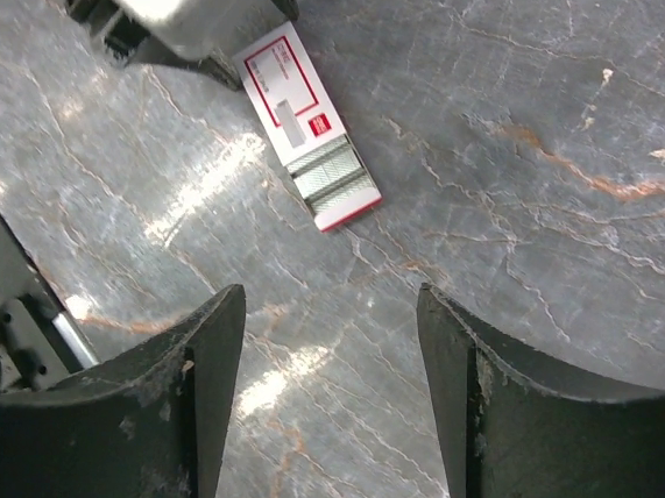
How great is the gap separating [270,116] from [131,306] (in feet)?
0.470

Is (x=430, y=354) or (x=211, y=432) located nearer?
(x=211, y=432)

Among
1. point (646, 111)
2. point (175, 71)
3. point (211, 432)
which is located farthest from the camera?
point (175, 71)

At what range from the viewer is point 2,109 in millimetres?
293

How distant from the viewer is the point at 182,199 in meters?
0.270

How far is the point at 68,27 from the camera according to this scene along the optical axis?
28.2cm

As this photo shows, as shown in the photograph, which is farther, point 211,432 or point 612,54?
point 612,54

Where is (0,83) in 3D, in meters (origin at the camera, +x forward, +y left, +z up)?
(0.293, 0.216, 0.108)

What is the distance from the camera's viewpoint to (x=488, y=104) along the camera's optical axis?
23.5 centimetres

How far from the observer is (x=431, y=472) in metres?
0.247

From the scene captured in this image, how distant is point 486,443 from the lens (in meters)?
0.089

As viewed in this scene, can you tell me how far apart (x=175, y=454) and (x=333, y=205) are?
0.171 meters

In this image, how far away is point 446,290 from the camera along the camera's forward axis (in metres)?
0.242

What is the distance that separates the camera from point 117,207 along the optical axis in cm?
27.9

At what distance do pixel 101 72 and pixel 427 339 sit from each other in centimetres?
25.9

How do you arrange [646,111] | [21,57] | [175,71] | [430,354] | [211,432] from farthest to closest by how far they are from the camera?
[21,57], [175,71], [646,111], [430,354], [211,432]

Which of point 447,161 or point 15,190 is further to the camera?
point 15,190

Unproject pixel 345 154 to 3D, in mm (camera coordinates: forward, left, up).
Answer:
(241, -7, 50)

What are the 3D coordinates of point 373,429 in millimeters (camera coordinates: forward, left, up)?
(252, -23, -100)

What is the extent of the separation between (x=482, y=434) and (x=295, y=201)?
0.185 meters

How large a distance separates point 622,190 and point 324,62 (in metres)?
0.170

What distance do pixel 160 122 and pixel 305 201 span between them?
4.12 inches

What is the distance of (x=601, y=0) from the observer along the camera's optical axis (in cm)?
22.3
